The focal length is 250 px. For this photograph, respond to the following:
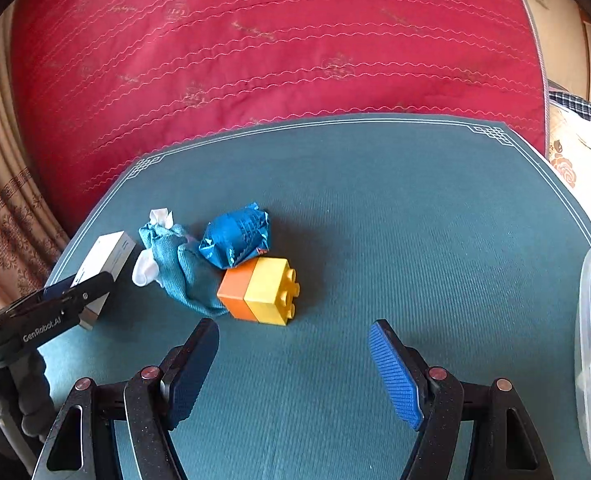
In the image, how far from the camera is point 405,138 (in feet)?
0.99

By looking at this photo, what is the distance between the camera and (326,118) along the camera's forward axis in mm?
386

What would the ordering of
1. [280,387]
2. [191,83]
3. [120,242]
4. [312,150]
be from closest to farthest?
1. [280,387]
2. [120,242]
3. [312,150]
4. [191,83]

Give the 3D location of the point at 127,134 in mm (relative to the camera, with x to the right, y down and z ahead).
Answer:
(-420, -274, 496)

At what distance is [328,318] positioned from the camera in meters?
0.15

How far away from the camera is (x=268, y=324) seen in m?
0.16

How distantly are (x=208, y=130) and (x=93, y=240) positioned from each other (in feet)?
1.16

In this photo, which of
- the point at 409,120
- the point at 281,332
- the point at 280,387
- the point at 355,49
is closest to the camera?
the point at 280,387

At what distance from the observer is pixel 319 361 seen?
13.6cm

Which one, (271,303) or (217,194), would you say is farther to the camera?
(217,194)

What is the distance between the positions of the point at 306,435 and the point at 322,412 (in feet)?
0.05

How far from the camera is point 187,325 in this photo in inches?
6.58

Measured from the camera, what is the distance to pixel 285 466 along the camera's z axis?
9.4cm

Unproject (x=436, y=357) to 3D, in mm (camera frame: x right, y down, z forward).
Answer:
(84, 68, 121)

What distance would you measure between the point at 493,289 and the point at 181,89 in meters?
0.63

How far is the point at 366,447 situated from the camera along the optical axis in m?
0.10

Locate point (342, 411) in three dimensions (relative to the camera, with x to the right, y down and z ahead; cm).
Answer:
(2.6, 9.2, 11.3)

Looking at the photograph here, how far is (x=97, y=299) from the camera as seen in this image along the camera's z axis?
16.9 cm

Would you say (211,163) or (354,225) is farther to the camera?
(211,163)

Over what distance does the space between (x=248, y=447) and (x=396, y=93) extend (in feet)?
1.92

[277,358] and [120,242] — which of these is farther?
[120,242]

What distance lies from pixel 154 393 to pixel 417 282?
0.17 m

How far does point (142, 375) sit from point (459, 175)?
312 mm
